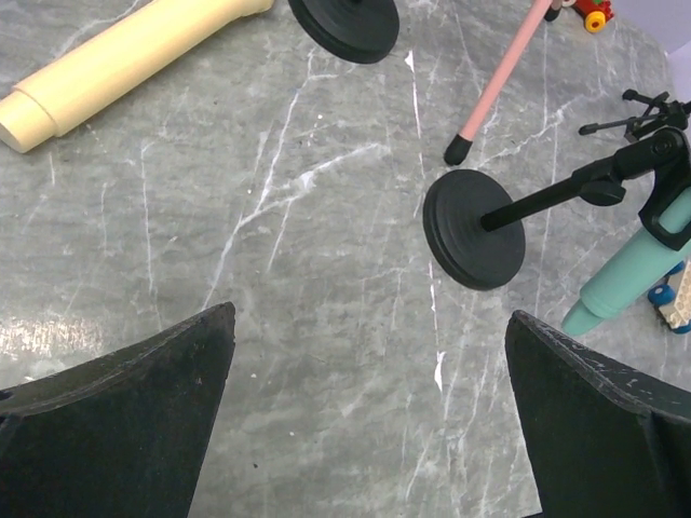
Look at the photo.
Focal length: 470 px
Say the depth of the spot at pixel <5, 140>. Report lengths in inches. Roughly 10.5 inches
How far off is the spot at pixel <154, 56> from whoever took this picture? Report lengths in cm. Roughly 30.2 centimetres
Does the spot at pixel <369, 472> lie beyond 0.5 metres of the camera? No
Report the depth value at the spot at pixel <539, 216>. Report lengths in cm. Roughly 48.5 centimetres
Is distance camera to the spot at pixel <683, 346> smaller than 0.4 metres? No
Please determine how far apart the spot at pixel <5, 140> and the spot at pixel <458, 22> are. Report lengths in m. Roughly 0.444 metres
